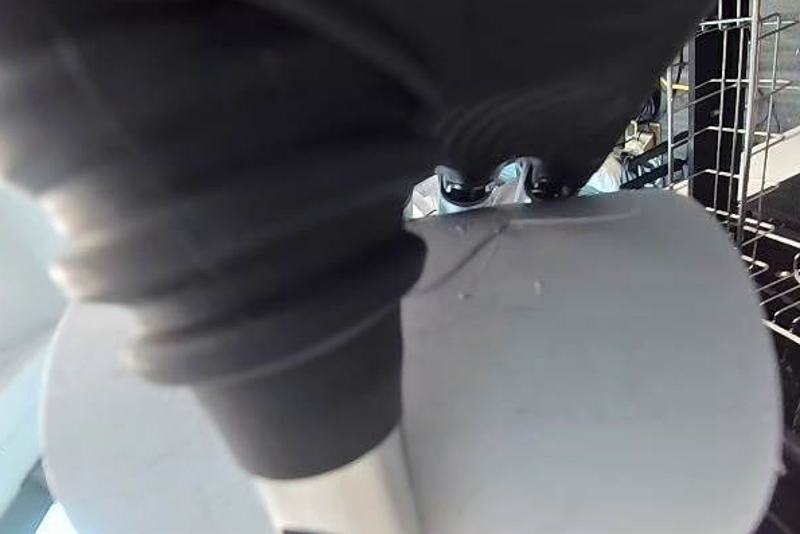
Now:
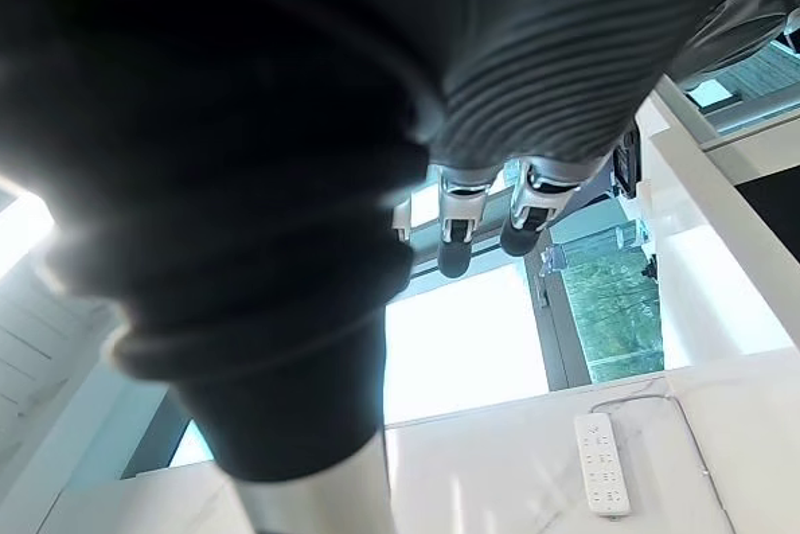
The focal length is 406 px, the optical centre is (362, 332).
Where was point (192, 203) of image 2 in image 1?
on the gripper
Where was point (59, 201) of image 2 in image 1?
on the gripper
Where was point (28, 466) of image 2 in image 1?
out of view
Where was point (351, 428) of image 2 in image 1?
on the gripper
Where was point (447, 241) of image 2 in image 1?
moved
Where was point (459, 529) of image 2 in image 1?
out of view
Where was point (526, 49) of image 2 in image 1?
on the gripper
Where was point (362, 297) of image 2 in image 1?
on the gripper
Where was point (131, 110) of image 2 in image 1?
on the gripper
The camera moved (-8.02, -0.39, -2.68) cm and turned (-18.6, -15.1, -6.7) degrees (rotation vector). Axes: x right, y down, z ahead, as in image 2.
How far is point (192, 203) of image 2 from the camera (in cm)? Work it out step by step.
In image 1: it moves with the camera, so can't triangulate
Estimated depth ≈ 4.5 cm
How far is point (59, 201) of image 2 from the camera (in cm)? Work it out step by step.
In image 1: it moves with the camera, so can't triangulate
Estimated depth ≈ 4.7 cm
